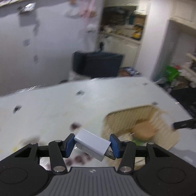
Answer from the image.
**distance from camera to the white USB charger block at (92, 145)?**
5.0 inches

**Please compute the straight-line distance between the cream woven basket at (124, 120) and the white USB charger block at (92, 145).**
7.0 inches

**From where this photo was taken, how far away is the cream woven basket at (124, 120)?**
11.4 inches

